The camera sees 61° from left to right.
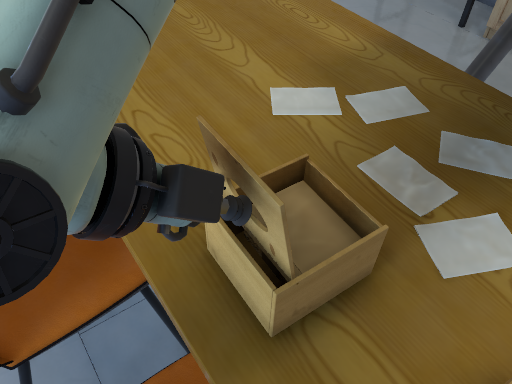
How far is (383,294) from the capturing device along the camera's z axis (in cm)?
42.3

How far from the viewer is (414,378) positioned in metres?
0.368

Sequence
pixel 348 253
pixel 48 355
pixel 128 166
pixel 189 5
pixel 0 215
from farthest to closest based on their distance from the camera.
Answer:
1. pixel 48 355
2. pixel 189 5
3. pixel 348 253
4. pixel 128 166
5. pixel 0 215

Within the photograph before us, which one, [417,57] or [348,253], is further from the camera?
[417,57]

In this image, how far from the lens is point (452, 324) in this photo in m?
0.403

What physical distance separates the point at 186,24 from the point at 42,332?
1.932 feet

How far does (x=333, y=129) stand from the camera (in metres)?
0.600

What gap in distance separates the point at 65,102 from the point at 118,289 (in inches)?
26.03

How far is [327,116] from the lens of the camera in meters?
0.620

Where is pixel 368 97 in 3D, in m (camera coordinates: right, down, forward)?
(0.171, -0.143, 0.654)

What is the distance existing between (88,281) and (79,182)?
2.149 ft

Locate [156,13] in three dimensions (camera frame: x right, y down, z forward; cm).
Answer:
(-3.5, -6.2, 15.1)

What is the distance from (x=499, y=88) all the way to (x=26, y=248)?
2.324 meters

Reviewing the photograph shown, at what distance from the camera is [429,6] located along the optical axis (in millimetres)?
2656

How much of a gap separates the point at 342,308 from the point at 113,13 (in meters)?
0.347

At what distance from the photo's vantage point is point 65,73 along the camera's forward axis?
133 mm

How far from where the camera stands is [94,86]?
0.140 metres

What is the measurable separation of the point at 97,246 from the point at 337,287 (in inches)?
21.03

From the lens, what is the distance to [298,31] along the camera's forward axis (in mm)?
797

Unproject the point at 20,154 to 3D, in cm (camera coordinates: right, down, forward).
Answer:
(-7.1, -1.1, 13.0)

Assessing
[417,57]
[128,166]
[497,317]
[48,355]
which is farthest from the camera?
[48,355]

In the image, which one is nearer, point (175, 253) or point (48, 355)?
point (175, 253)

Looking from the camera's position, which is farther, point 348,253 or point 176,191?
point 348,253
